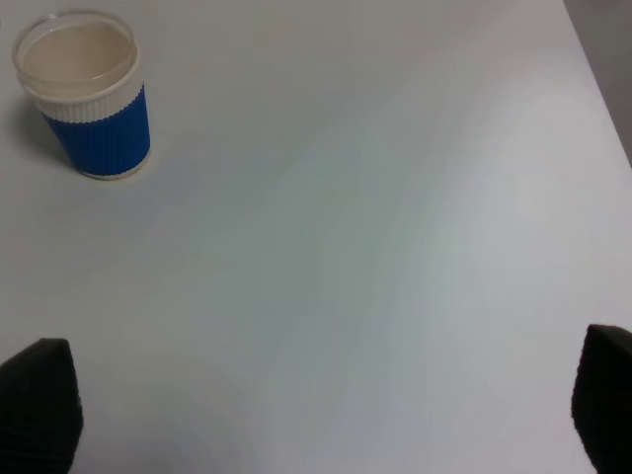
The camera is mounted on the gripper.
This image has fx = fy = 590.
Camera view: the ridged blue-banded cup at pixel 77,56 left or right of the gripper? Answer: Easy: left.
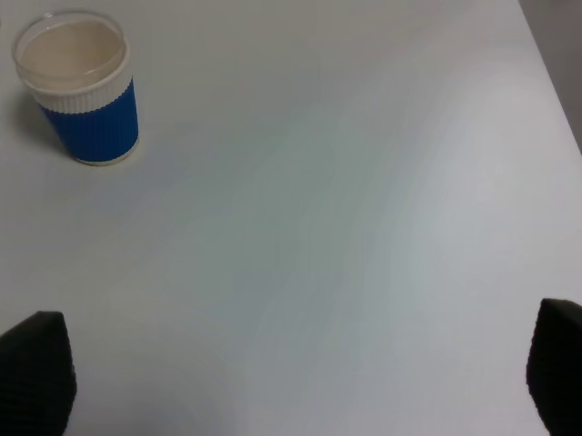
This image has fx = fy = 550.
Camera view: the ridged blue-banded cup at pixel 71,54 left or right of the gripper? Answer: Easy: left.
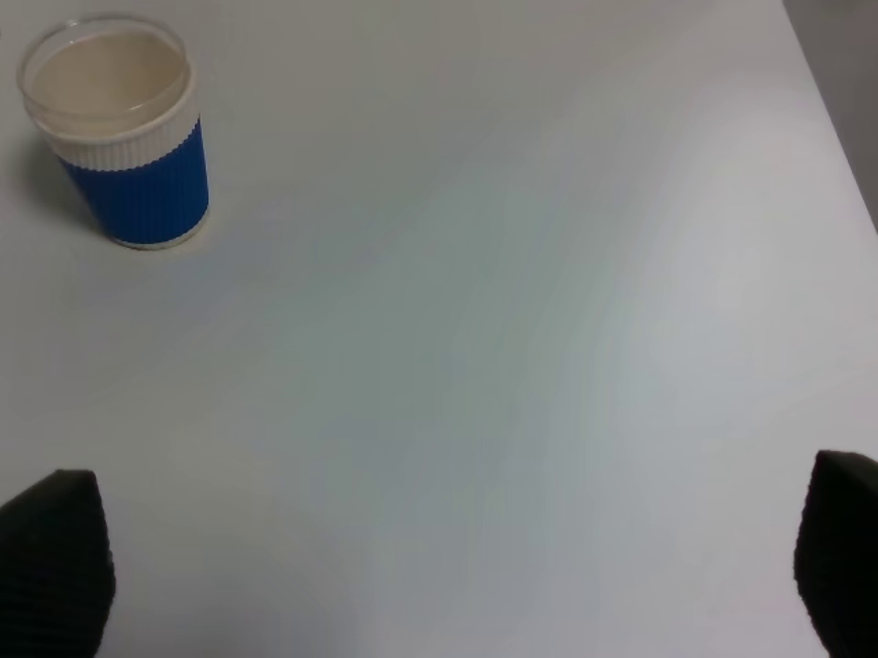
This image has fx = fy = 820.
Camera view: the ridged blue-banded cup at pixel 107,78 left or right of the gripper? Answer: Easy: left.
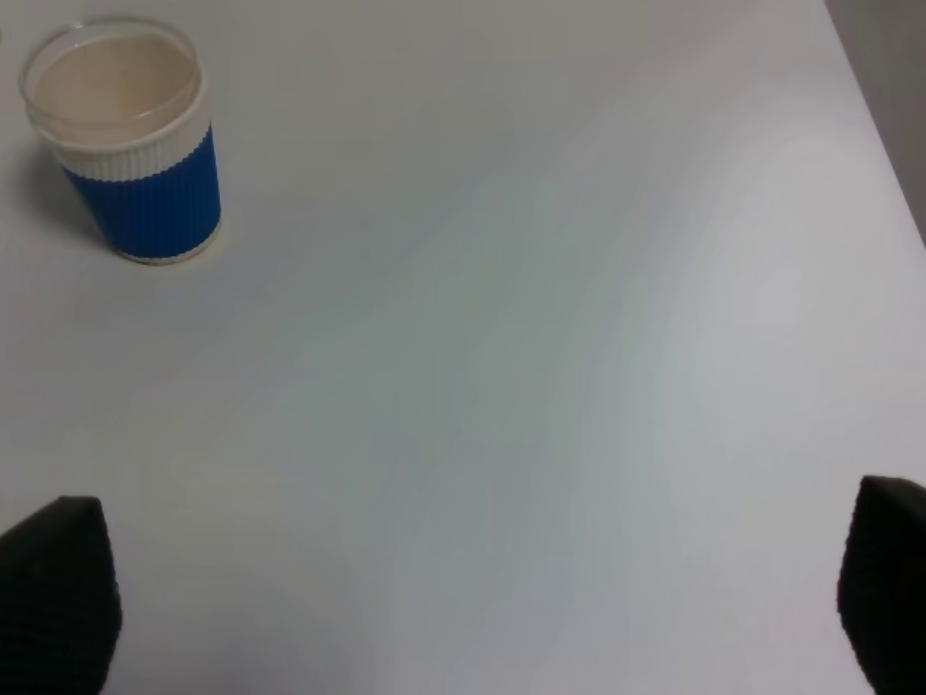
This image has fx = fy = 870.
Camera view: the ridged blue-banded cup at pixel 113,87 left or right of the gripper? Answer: Easy: left.
